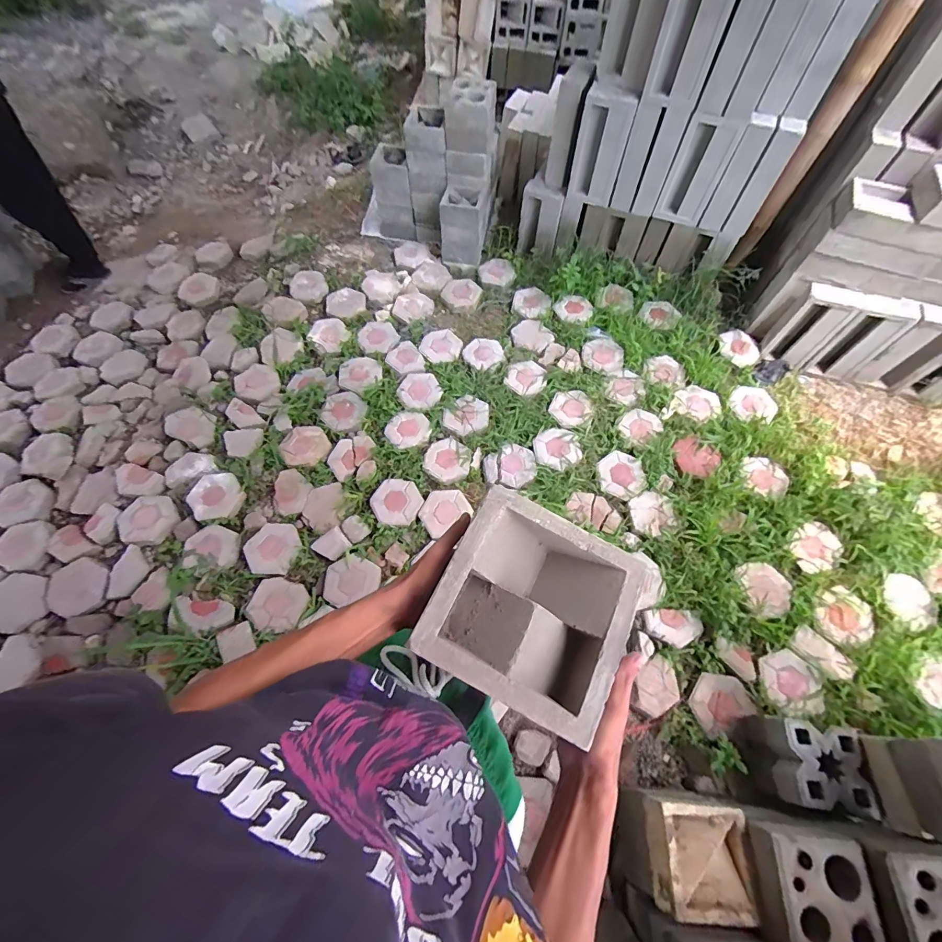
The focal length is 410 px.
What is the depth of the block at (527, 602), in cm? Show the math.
Endpoints: (448, 563), (625, 656)
Real span ≈ 22.0 cm
Span in the image = √((625 - 448)² + (656 - 563)²) = 200 px
Depth = focal length × real span / span in the image = 410 × 22.0 / 200 = 45.1 cm
